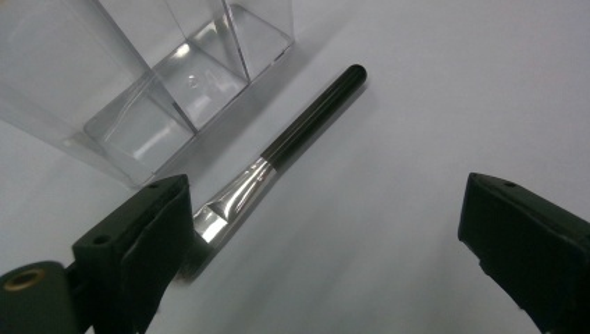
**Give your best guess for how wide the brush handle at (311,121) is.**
approximately 1.1cm

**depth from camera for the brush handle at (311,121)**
approximately 15.2cm

